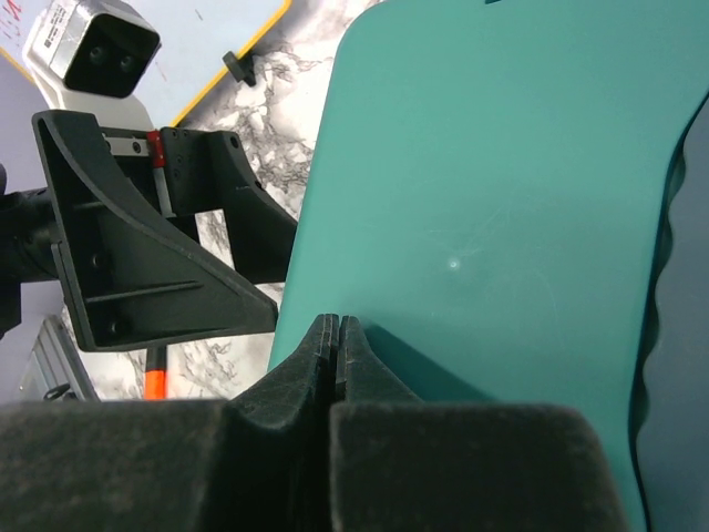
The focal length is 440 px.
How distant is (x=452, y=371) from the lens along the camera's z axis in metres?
0.127

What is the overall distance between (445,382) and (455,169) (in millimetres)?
67

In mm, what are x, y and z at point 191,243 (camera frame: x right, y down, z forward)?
(-70, -11, 183)

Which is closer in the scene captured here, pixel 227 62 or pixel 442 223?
pixel 442 223

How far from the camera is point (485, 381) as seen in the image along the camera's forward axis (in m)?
0.120

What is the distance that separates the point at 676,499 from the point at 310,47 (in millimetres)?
460

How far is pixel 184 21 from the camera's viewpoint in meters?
0.463

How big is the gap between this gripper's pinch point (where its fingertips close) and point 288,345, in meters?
0.030

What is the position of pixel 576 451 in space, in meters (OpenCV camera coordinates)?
(0.016, 0.013, 0.031)

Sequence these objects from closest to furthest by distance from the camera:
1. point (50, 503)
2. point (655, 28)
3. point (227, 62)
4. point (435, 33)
point (50, 503) → point (655, 28) → point (435, 33) → point (227, 62)

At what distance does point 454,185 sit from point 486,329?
47mm

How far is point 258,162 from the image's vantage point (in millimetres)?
460

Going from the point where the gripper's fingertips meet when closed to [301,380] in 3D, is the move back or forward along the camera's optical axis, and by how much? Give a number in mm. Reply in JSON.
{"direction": "back", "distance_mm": 62}

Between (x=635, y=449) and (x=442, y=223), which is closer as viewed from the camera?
(x=635, y=449)

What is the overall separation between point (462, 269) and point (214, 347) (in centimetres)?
37.7

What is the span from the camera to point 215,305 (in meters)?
0.183

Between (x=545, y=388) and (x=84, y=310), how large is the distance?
0.177 m

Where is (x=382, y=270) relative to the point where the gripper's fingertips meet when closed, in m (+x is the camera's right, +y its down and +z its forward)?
(0.014, -0.019, 0.000)

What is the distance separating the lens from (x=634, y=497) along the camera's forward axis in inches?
3.81

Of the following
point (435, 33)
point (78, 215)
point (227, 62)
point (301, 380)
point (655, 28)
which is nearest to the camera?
point (301, 380)

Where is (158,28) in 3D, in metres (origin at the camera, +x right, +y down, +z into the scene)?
(-0.219, -0.265, 0.472)

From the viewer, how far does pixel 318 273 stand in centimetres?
16.6

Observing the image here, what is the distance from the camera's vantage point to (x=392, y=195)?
0.152 metres

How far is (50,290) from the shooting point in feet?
2.422

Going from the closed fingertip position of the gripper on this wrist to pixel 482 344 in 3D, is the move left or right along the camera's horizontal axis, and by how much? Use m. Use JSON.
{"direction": "right", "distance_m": 0.041}

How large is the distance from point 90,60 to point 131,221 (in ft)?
0.307
